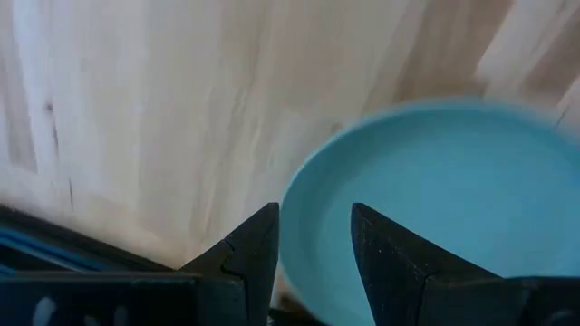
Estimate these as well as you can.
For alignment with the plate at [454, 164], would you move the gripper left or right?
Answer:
right
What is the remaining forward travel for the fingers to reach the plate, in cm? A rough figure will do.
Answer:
6cm
